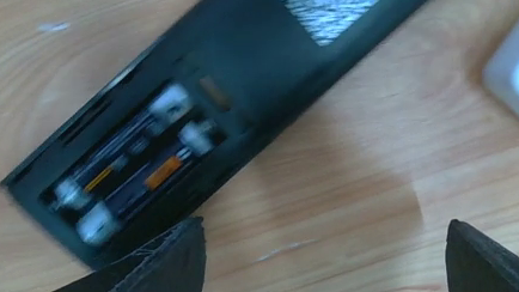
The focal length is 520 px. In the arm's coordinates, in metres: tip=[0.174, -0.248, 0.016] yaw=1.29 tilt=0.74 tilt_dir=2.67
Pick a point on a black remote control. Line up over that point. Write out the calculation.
Black remote control: pixel (292, 34)
Spot straight below the gripper: (318, 221)
Error right in the picture ≈ -0.010 m
Error up in the picture ≈ 0.054 m
Picture right, in the arm's axes = (cos(yaw), sin(yaw)) = (cos(1.29), sin(1.29)) = (0.277, 0.961)
Picture up, in the arm's axes = (-sin(yaw), cos(yaw)) = (-0.961, 0.277)
Move = error right * picture right + error up * picture up = -0.010 * (0.277, 0.961) + 0.054 * (-0.961, 0.277) = (-0.055, 0.005) m
New position = tip + move = (0.174, -0.248) + (-0.055, 0.005) = (0.119, -0.243) m
Length of the move = sqrt((-0.055)^2 + 0.005^2) = 0.055 m
Lined up before the move (within 0.02 m)? 0.055 >= 0.02, so no
